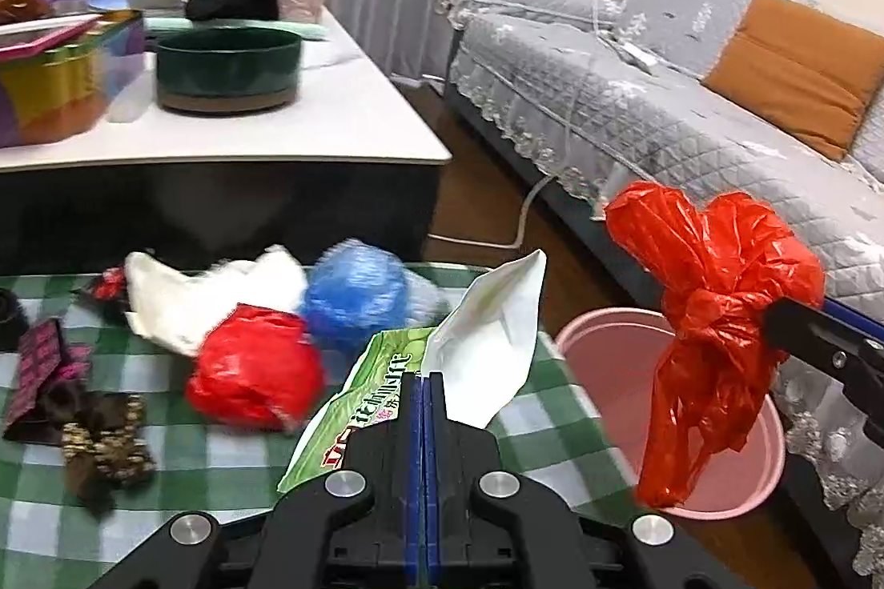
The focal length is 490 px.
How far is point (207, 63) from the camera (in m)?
0.348
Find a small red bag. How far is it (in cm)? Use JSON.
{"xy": [255, 364], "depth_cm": 25.6}
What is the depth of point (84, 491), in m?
0.178
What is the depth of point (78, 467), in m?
0.183
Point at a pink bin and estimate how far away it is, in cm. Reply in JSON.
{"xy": [614, 374], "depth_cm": 50.8}
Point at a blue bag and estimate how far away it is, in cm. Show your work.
Pixel: (356, 294)
Endpoints: (346, 352), (369, 246)
Span in the image = √((369 - 346)² + (352 - 246)²) = 108 px
Physical span ≈ 6.9 cm
Depth = focal length · physical span / span in the image = 490 · 6.9 / 108 = 31.3 cm
